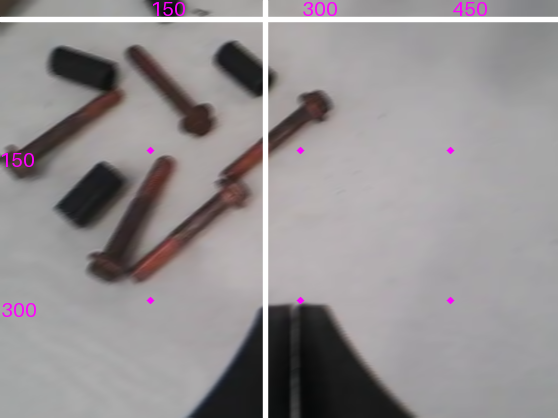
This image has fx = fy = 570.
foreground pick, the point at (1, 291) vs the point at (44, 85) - The point at (1, 291).
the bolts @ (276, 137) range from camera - 33.1 centimetres.
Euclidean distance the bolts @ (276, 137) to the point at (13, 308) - 16.7 centimetres.
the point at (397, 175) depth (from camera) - 33.3 centimetres.
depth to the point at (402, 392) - 28.7 centimetres.
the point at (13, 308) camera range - 29.9 centimetres.
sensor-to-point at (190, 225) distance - 30.9 centimetres.
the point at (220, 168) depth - 33.2 centimetres.
